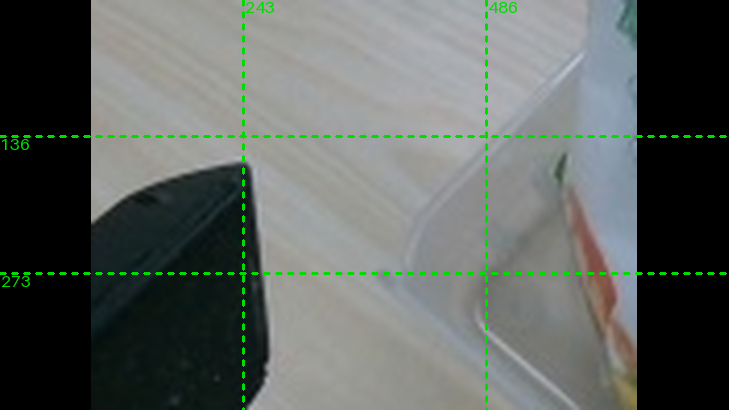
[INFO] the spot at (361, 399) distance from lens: 31.0 centimeters
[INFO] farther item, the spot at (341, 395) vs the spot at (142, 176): the spot at (142, 176)
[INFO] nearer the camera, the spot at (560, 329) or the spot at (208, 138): the spot at (560, 329)
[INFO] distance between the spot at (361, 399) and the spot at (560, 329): 6.9 centimeters
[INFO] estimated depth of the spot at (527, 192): 31.0 centimeters
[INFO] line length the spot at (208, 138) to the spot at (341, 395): 11.7 centimeters
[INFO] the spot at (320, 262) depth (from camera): 33.4 centimeters
